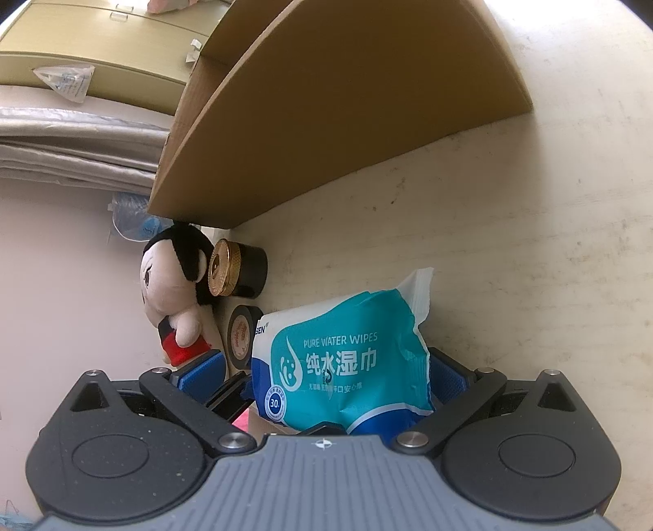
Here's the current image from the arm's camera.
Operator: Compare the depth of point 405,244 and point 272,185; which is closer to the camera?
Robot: point 405,244
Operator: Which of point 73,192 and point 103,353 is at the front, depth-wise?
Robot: point 73,192
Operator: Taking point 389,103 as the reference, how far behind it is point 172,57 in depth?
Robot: 75.1 cm
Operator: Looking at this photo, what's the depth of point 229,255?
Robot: 25.8 cm
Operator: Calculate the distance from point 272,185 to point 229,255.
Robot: 7.3 cm
